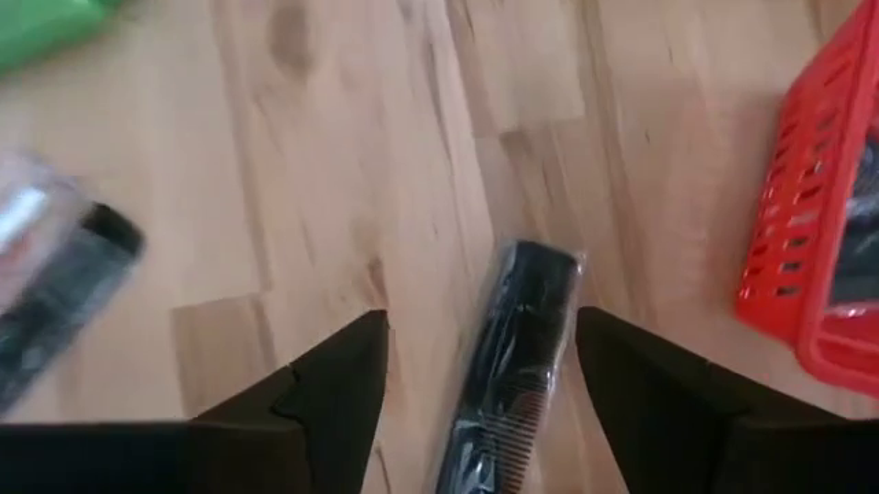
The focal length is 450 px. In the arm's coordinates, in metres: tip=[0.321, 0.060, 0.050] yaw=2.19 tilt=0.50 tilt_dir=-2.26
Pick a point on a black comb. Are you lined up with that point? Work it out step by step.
Black comb: pixel (501, 360)
Going straight down, the gripper lands at: (497, 315)
Error right in the picture ≈ 0.001 m
Error up in the picture ≈ -0.016 m
Picture right, in the arm's axes = (cos(yaw), sin(yaw)) = (cos(2.19), sin(2.19)) = (-0.580, 0.814)
Picture up, in the arm's axes = (-sin(yaw), cos(yaw)) = (-0.814, -0.580)
Move = error right · picture right + error up · picture up = 0.001 · (-0.580, 0.814) + (-0.016) · (-0.814, -0.580) = (0.012, 0.010) m
Goal = tip + move = (0.321, 0.060) + (0.012, 0.010) = (0.333, 0.070) m
Distance to move = √(0.012² + 0.010²) = 0.016 m
Lined up (within 0.02 m)? 0.016 < 0.02, so yes
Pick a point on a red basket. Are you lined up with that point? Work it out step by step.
Red basket: pixel (824, 261)
Going straight down, the gripper lands at: (497, 315)
Error right in the picture ≈ 0.083 m
Error up in the picture ≈ 0.016 m
Picture right, in the arm's axes = (cos(yaw), sin(yaw)) = (cos(2.19), sin(2.19)) = (-0.580, 0.814)
Picture up, in the arm's axes = (-sin(yaw), cos(yaw)) = (-0.814, -0.580)
Move = error right · picture right + error up · picture up = 0.083 · (-0.580, 0.814) + 0.016 · (-0.814, -0.580) = (-0.061, 0.058) m
Goal = tip + move = (0.321, 0.060) + (-0.061, 0.058) = (0.260, 0.118) m
Distance to move = √((-0.061)² + 0.058²) = 0.084 m
Lined up (within 0.02 m)? 0.084 ≥ 0.02, so no
